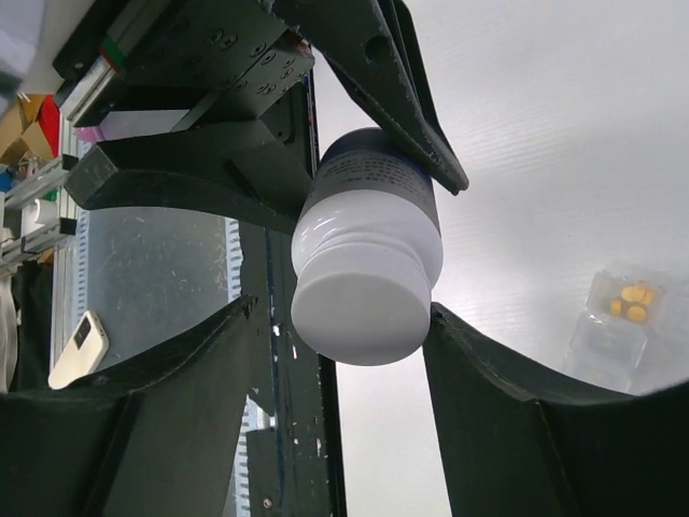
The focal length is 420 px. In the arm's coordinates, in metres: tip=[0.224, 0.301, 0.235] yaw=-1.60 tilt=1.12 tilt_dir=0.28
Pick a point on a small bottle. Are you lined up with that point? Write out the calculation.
Small bottle: pixel (367, 245)
Going straight down, the gripper lands at: (488, 318)
Gap right in the picture ≈ 0.028 m (as if seen from straight overhead; perspective puts the point's pixel left of the landing spot)
Gap up in the picture ≈ 0.016 m
Picture right, in the arm's axes = (cos(yaw), sin(yaw)) = (cos(-1.60), sin(-1.60)) = (-0.029, -1.000)
Picture up, in the arm's axes = (-sin(yaw), cos(yaw)) = (1.000, -0.029)
Move = gap right * picture right + gap up * picture up = 0.028 * (-0.029, -1.000) + 0.016 * (1.000, -0.029) = (0.015, -0.028) m
Target = tip + move = (0.224, 0.301) + (0.015, -0.028) = (0.239, 0.273) m
Length of the move = sqrt(0.015^2 + (-0.028)^2) = 0.032 m
Lined up (within 0.02 m)? 0.032 >= 0.02, so no
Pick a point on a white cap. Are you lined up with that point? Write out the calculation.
White cap: pixel (362, 295)
Going straight down, the gripper lands at: (488, 318)
Gap right in the picture ≈ 0.026 m (as if seen from straight overhead; perspective puts the point's pixel left of the landing spot)
Gap up in the picture ≈ 0.003 m
Picture right, in the arm's axes = (cos(yaw), sin(yaw)) = (cos(-1.60), sin(-1.60)) = (-0.029, -1.000)
Picture up, in the arm's axes = (-sin(yaw), cos(yaw)) = (1.000, -0.029)
Move = gap right * picture right + gap up * picture up = 0.026 * (-0.029, -1.000) + 0.003 * (1.000, -0.029) = (0.002, -0.026) m
Target = tip + move = (0.224, 0.301) + (0.002, -0.026) = (0.226, 0.275) m
Length of the move = sqrt(0.002^2 + (-0.026)^2) = 0.026 m
Lined up (within 0.02 m)? 0.026 >= 0.02, so no
